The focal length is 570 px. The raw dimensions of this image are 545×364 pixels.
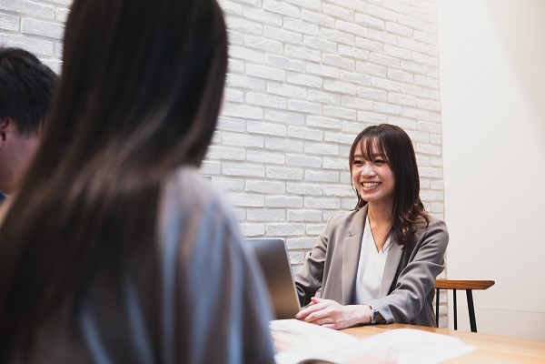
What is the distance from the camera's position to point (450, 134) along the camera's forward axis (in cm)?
374

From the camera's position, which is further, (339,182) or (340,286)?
(339,182)

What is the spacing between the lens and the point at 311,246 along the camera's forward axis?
2996 mm

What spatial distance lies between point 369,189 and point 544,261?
2.13 metres

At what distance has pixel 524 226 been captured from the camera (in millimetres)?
3680

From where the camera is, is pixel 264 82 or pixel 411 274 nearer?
pixel 411 274

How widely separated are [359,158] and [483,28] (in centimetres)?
213

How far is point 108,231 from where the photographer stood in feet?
1.50

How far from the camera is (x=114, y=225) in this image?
0.46m

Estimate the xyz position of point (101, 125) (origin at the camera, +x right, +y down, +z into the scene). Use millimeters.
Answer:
(-150, -50, 500)

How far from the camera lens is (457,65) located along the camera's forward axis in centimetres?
378

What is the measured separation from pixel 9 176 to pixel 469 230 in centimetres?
312

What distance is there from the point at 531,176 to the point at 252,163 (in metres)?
2.03

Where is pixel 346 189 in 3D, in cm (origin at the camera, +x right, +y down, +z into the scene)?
(41, 4, 319)

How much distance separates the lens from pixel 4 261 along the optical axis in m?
0.47

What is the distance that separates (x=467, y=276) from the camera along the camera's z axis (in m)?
3.70

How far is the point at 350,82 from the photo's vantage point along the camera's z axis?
3.24 m

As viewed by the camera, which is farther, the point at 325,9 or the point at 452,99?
the point at 452,99

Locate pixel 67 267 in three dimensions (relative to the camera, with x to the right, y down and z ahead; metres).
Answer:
(-0.16, 0.07, 0.45)

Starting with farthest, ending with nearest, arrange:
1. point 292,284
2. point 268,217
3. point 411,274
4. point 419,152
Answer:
point 419,152
point 268,217
point 411,274
point 292,284

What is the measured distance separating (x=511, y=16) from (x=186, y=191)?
3.90 meters

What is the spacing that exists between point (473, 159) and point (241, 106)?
180 cm

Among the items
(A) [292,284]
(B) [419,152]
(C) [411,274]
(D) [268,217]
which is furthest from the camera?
(B) [419,152]
